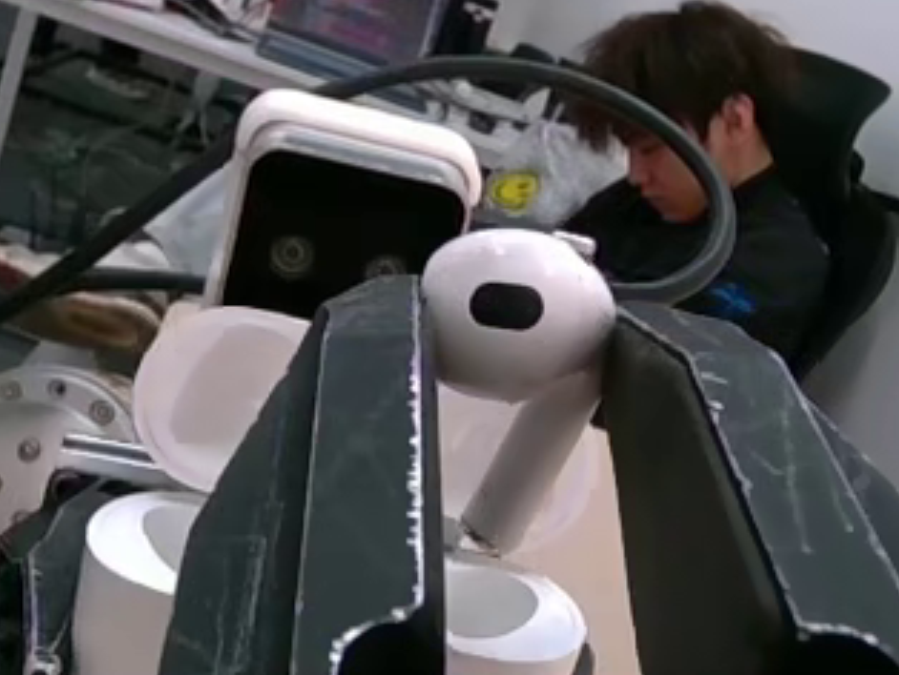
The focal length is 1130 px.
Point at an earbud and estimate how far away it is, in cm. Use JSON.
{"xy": [519, 304], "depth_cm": 10.2}
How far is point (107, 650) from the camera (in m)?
0.120
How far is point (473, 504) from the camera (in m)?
0.126
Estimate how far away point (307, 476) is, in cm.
6.8
